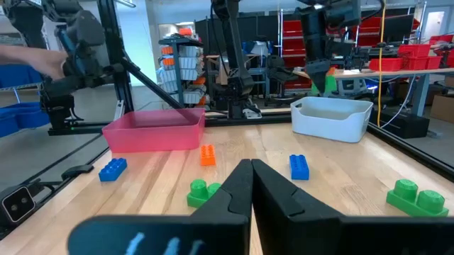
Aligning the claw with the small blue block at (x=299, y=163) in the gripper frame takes 12.7 cm to the right and 16.7 cm down.
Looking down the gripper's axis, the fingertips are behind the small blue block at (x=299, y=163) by 29.9 cm.
